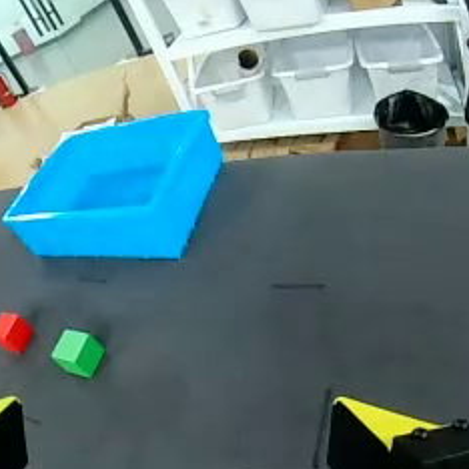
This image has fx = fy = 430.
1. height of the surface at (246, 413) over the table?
roughly 0 millimetres
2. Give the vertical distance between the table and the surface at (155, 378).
roughly 0 millimetres
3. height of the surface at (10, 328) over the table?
roughly 26 millimetres
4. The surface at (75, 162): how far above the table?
roughly 40 millimetres
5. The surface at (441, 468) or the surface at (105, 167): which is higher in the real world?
the surface at (441, 468)
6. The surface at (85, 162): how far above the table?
roughly 31 millimetres
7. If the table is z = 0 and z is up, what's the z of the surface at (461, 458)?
roughly 189 millimetres
